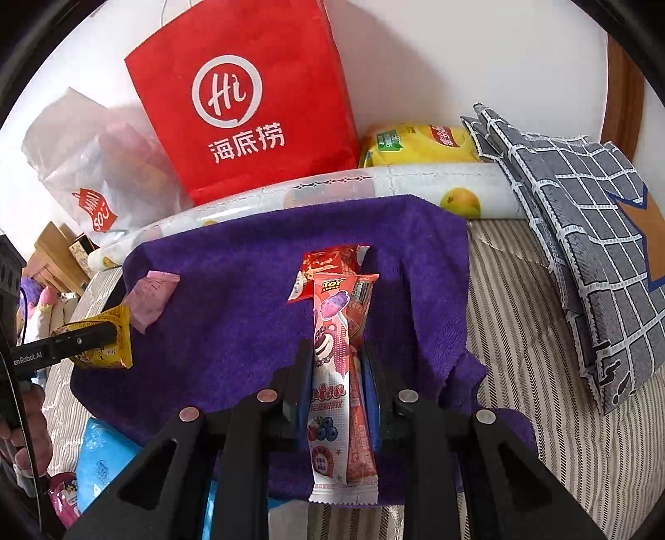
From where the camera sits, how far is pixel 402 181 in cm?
20.7

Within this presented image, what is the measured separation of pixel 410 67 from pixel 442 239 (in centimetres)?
24.8

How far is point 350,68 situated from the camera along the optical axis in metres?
0.24

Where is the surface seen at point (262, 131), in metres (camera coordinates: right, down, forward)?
(-0.077, -0.152, 0.218)

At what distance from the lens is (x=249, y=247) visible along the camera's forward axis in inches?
9.17

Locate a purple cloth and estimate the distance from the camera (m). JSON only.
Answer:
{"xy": [232, 290], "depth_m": 0.209}

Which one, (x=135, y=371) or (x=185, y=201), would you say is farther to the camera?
(x=185, y=201)

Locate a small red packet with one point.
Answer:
[328,266]

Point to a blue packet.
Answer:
(103, 461)

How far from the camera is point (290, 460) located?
0.377ft

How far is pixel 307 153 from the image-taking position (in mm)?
236

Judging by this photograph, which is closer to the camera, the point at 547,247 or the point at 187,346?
the point at 547,247

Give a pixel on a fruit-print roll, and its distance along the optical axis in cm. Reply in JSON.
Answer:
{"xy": [374, 191], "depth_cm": 20.8}

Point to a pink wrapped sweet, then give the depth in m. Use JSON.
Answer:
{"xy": [152, 297], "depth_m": 0.207}

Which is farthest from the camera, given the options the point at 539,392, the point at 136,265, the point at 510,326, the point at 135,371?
the point at 136,265

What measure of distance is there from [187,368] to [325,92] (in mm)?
261

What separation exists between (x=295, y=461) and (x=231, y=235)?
203 millimetres

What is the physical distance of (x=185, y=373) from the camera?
0.542ft

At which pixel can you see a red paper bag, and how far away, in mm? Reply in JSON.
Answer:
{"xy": [249, 99], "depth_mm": 190}

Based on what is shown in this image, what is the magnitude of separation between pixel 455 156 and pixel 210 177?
287 millimetres

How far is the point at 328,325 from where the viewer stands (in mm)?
114

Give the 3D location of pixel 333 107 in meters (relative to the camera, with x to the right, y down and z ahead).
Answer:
(-0.004, -0.160, 0.196)

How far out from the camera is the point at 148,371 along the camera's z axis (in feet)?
0.56
